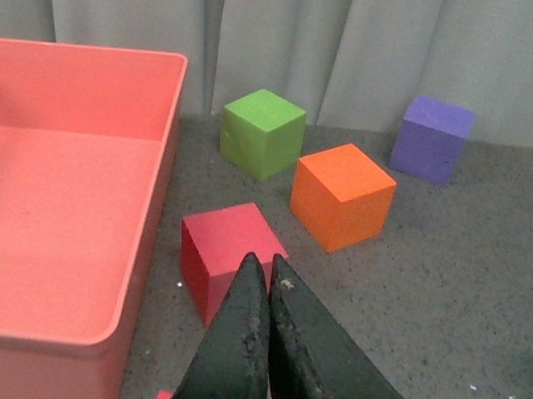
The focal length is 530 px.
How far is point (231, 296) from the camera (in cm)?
8.5
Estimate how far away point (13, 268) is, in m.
0.421
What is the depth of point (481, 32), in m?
0.539
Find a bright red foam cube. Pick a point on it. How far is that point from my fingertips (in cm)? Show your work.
Where the fingertips would meet: at (260, 273), depth ≈ 10.2 cm
Bright red foam cube: at (218, 236), depth ≈ 37.9 cm
Ahead = object depth - fingertip depth = 37.9 - 10.2 = 27.7 cm
Right of the fingertips ≈ -0.3 cm
Down from the fingertips ≈ 2.4 cm
Distance = √(ahead² + right² + down²) = √(27.7² + (-0.3)² + 2.4²) = 27.8 cm
